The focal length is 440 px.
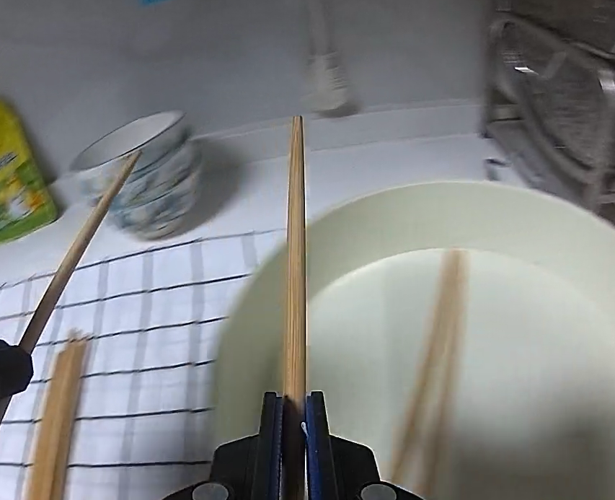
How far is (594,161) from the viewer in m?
0.300

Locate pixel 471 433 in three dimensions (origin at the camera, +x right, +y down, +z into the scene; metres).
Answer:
(0.093, 0.101, 0.222)

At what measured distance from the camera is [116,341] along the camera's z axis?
333mm

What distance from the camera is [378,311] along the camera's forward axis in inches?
11.59

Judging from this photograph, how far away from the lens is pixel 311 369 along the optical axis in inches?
10.54

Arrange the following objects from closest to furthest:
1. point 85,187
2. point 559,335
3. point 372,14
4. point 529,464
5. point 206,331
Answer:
point 529,464 < point 559,335 < point 206,331 < point 85,187 < point 372,14

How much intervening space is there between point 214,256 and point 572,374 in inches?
11.36

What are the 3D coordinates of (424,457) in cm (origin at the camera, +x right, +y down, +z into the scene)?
(6.5, 11.0, 21.5)

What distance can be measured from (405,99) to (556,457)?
40.5 cm

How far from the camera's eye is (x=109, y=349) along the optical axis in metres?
0.327

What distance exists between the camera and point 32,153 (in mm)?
462

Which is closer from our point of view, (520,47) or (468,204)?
(468,204)

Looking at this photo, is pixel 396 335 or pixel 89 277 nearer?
pixel 396 335

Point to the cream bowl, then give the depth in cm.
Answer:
(613, 335), 25.2 cm

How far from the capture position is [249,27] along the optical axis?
414 millimetres

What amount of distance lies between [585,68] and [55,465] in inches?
20.13

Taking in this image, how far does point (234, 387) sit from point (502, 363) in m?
0.164

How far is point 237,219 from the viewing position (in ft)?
1.418
